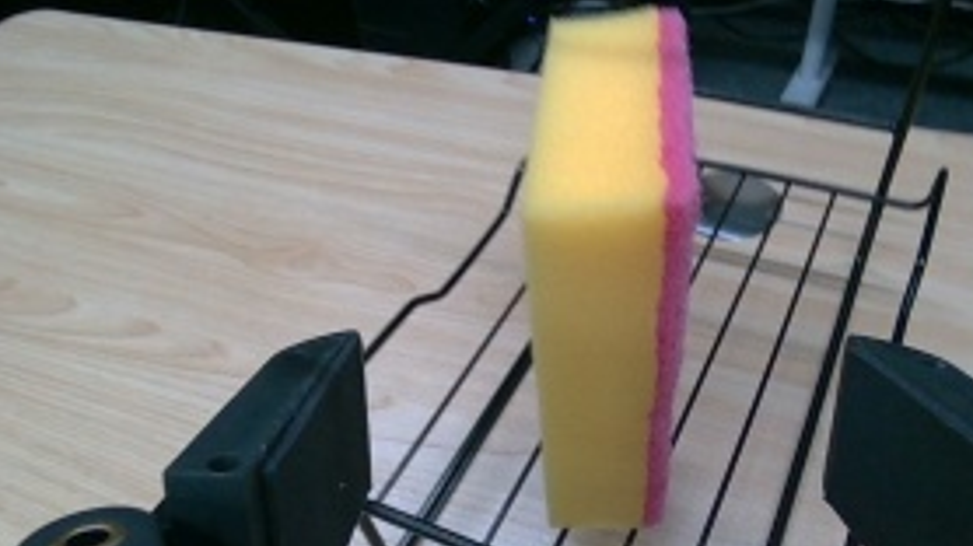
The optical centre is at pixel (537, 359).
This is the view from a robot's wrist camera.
Q1. Relative to the camera, where is the sponge? Axes are x forward, y right, z down; units are m.
A1. (0.127, 0.012, -0.025)

